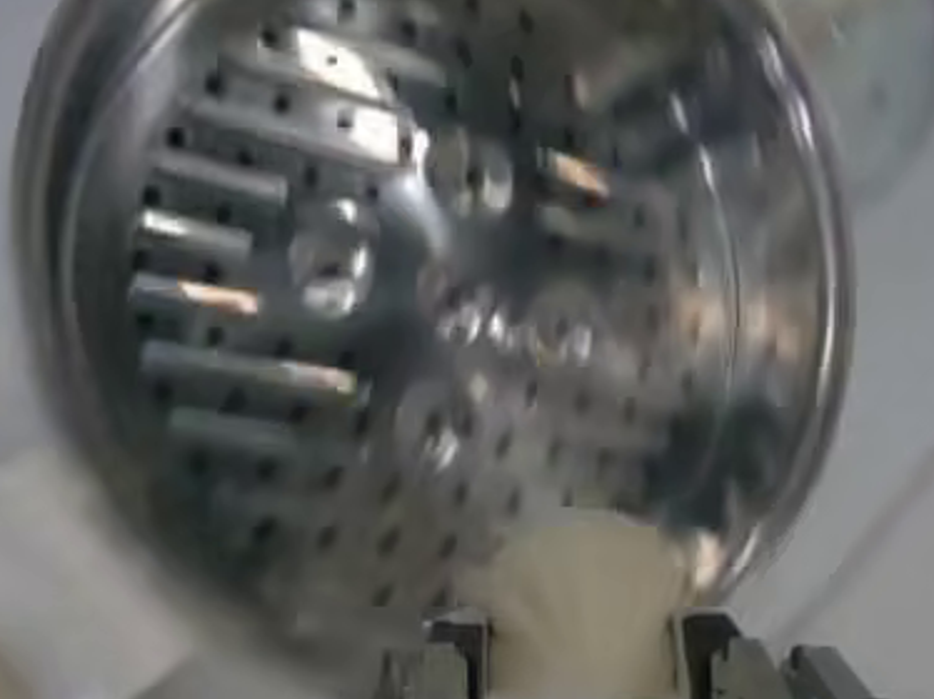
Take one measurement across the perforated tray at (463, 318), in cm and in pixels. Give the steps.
Physical size ≈ 29.8 cm
Edges: (28, 314), (852, 314)
Apparent size = 852 - 28 = 824 px
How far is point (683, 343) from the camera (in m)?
0.390
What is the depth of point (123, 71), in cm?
28.0
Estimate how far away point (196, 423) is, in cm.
31.2
